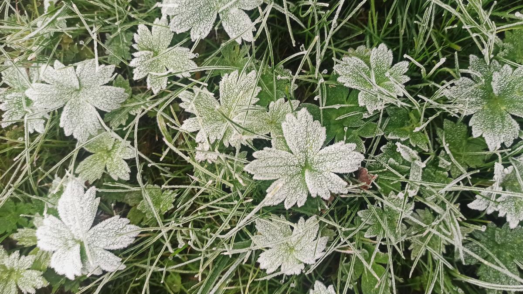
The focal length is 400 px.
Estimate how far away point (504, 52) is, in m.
0.219
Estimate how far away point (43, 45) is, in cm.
24.1
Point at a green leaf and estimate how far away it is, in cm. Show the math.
Position in the image: (460, 147)
Edge pixels: (446, 119), (472, 167)
Span in the image = sqrt((472 - 446)**2 + (167 - 119)**2) = 55 px
Actual span ~ 3.1 cm
Depth = focal length * actual span / span in the image = 400 * 3.1 / 55 = 22.5 cm
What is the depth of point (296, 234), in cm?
22.2
